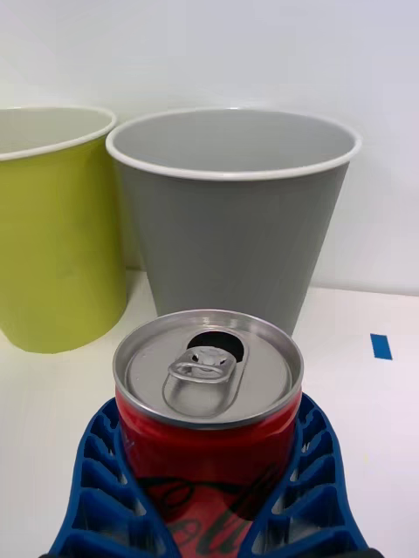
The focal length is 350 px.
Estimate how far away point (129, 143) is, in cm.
31.2
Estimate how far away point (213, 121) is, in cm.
36.6
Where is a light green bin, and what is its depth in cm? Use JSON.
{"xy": [52, 227], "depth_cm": 30.0}
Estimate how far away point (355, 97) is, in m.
0.338
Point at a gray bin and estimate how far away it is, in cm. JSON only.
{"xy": [231, 227], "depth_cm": 24.0}
